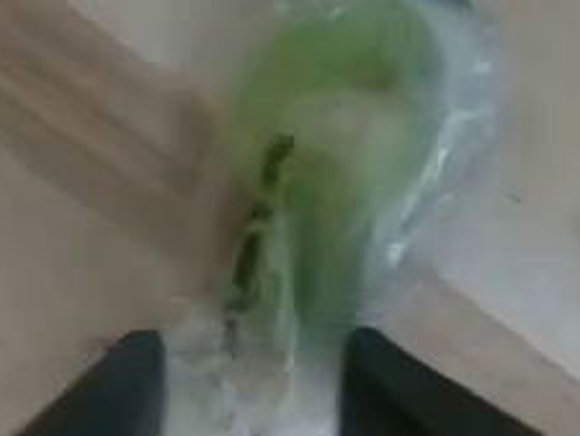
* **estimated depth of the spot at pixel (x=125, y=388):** 8.3 centimeters
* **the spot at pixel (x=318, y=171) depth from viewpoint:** 10.9 centimeters
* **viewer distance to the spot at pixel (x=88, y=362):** 10.4 centimeters
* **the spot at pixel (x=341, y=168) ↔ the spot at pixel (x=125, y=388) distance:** 4.2 centimeters
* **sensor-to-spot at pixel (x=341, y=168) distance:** 11.0 centimeters
